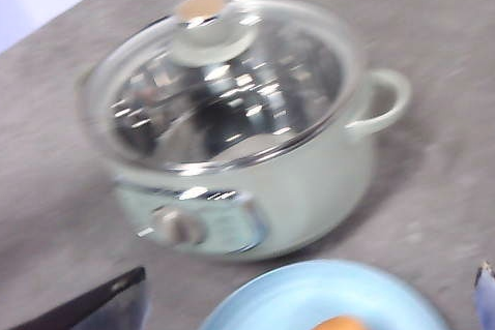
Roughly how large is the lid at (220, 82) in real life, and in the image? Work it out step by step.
Real span ≈ 22.9 cm
Edge pixels: (94, 137), (347, 27)
Apparent span = √((347 - 94)² + (137 - 27)²) = 276 px
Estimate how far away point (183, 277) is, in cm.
42.8
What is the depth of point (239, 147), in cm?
50.0
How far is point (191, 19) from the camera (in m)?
0.38
